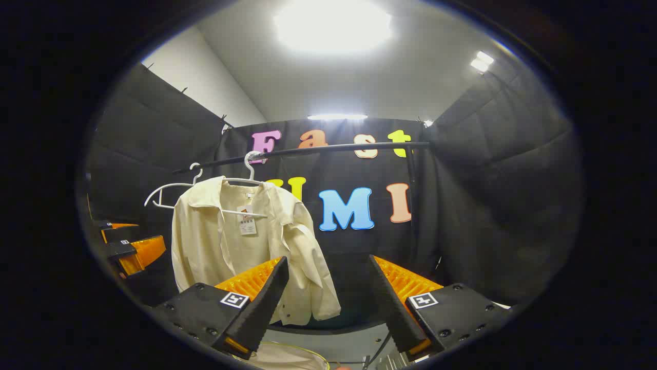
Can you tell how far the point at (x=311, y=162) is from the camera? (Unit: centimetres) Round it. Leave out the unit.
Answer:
114
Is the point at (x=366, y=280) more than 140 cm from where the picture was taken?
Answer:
No.
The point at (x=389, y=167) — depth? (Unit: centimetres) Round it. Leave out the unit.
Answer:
107
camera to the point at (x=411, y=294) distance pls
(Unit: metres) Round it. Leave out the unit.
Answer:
0.07
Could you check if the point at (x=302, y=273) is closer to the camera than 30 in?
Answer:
Yes.
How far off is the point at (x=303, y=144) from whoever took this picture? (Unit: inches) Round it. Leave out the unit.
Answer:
47
